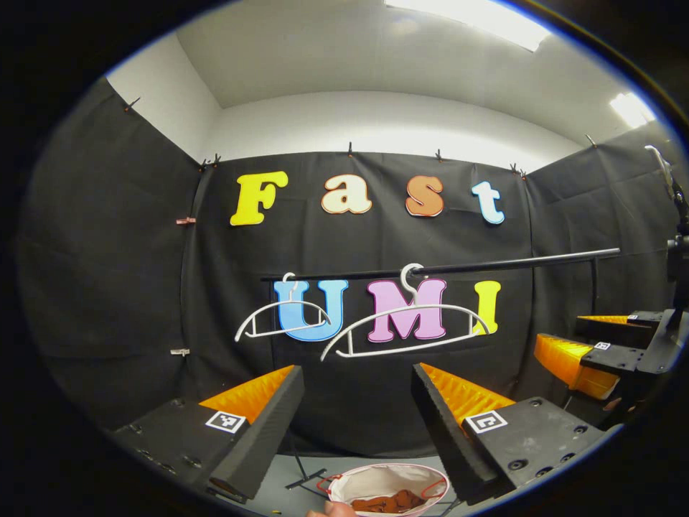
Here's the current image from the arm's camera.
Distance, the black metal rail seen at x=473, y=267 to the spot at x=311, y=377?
0.851 metres
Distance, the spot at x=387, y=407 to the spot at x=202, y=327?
0.977 metres
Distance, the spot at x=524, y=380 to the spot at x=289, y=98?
3.082 metres
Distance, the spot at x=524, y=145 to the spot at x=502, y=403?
2.368 metres
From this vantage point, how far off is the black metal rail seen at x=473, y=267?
0.361 metres
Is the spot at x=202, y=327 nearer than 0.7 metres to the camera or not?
no
